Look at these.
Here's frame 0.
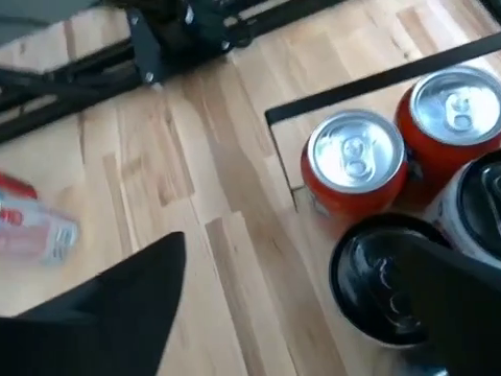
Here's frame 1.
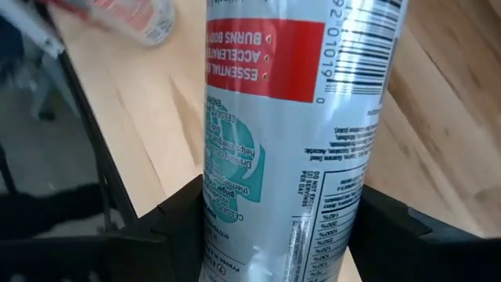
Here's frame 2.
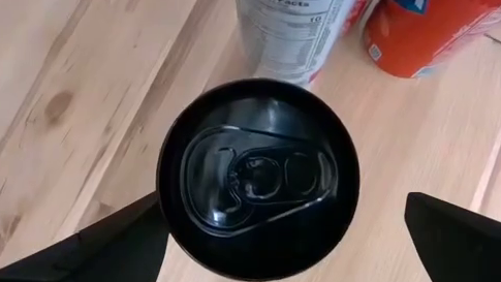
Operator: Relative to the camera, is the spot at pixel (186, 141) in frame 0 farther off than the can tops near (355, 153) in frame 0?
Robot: yes
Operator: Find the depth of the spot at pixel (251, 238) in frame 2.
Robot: That's 101 mm.
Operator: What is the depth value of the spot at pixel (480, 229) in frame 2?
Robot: 75 mm, roughly.
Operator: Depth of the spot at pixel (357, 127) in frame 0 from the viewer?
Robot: The depth is 200 mm.
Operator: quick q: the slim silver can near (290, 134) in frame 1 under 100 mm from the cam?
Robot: yes
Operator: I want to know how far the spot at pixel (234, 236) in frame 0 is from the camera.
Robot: 367 mm, roughly.
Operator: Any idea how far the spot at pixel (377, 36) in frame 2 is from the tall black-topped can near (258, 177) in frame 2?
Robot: My estimate is 174 mm.
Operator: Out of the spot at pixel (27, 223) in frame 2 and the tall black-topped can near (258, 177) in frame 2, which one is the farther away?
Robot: I think the spot at pixel (27, 223) in frame 2.
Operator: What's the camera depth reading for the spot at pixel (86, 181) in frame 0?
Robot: It's 435 mm away.
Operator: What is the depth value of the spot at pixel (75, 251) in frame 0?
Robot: It's roughly 404 mm from the lens.
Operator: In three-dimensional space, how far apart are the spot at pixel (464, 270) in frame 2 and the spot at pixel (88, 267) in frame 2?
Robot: About 83 mm.
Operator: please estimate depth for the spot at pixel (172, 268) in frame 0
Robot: 91 mm, roughly.
